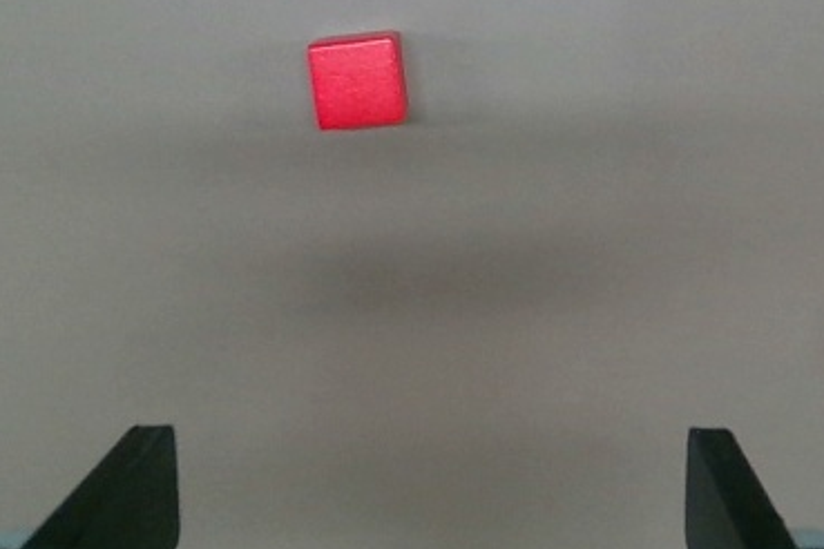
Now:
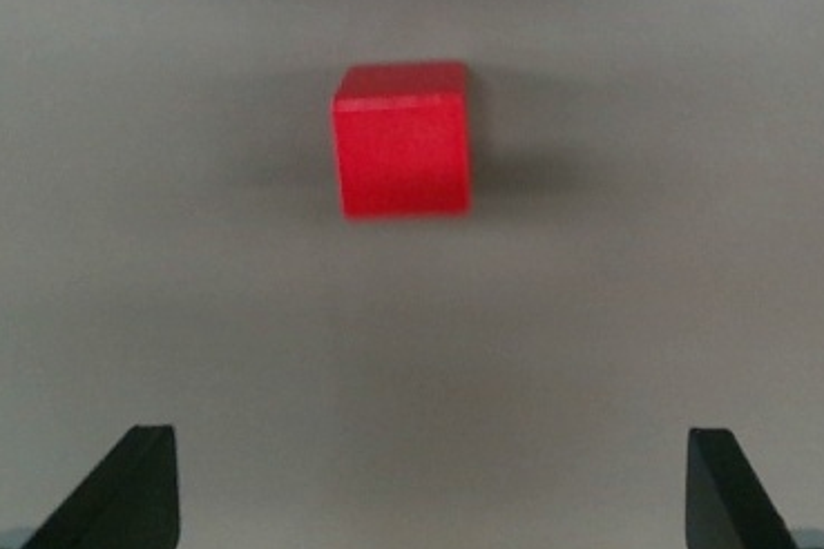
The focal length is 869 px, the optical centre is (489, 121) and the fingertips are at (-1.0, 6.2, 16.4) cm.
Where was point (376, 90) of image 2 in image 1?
[336, 42]
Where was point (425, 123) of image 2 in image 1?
[370, 57]
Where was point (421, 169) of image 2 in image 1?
[373, 90]
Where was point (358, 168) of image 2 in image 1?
[327, 91]
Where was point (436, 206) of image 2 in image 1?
[385, 118]
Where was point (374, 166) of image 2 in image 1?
[338, 89]
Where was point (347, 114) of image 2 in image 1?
[317, 54]
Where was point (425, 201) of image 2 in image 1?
[377, 115]
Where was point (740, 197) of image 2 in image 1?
[606, 119]
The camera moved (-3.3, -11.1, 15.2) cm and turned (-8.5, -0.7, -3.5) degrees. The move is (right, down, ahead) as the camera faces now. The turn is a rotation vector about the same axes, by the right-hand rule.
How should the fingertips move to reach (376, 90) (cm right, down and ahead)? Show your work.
In image 1: (336, 42)
Lens distortion: small
Corrected for the turn = (336, 42) rotated by (8.5, 0.7, 3.5) degrees = (352, -100)
Parallax in y = -100 - 90 = -190 px
Pixels from centre = -100 - 121 = -221 px
Depth = (focal length * move down - pixels from centre * move ahead) / parallax = (869 * (-11.1) - (-221) * 15.2) / (-190) = (-9645.9 - (-3359.2)) / (-190) = -6286.7 / (-190) = 33.1 cm
Right of the camera = (x - centre x) * depth / focal length = (376 - 489) * 33.1 / 869 = -4.3 cm
Down from the camera = (y - centre y) * depth / focal length = (90 - 121) * 33.1 / 869 = -1.2 cm
Offset = (right, down, depth) - fingertips = (-4.3, -1.2, 33.1) - (-1.0, 6.2, 16.4) = (-3.3, -7.4, 16.7) cm
If I closed now, would that point be between the fingertips? no
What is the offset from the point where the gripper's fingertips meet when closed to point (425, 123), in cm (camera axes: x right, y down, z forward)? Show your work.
In image 1: (370, 57)
Lens distortion: small
Corrected for the turn = (370, 57) rotated by (8.5, 0.7, 3.5) degrees = (386, -82)
Parallax in y = -82 - 123 = -205 px
Pixels from centre = -82 - 121 = -203 px
Depth = (focal length * move down - pixels from centre * move ahead) / parallax = (869 * (-11.1) - (-203) * 15.2) / (-205) = (-9645.9 - (-3085.6)) / (-205) = -6560.3 / (-205) = 32.0 cm
Right of the camera = (x - centre x) * depth / focal length = (425 - 489) * 32.0 / 869 = -2.4 cm
Down from the camera = (y - centre y) * depth / focal length = (123 - 121) * 32.0 / 869 = 0.1 cm
Offset = (right, down, depth) - fingertips = (-2.4, 0.1, 32.0) - (-1.0, 6.2, 16.4) = (-1.4, -6.1, 15.6) cm
If I closed now, would that point be between the fingertips? no
